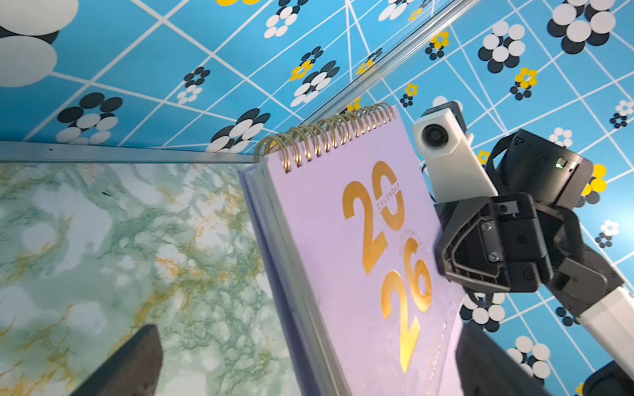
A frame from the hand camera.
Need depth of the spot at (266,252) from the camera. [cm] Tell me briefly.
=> Close to 11.8 centimeters.
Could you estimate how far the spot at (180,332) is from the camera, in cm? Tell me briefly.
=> It's about 36.7 centimeters away.
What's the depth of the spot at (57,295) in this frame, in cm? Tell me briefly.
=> 27.4 centimeters or so.
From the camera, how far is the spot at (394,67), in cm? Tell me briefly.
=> Looks like 83.1 centimeters.
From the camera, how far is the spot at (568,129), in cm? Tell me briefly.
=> I'd estimate 77.3 centimeters.
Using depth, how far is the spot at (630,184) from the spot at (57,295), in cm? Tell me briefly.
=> About 100.1 centimeters apart.
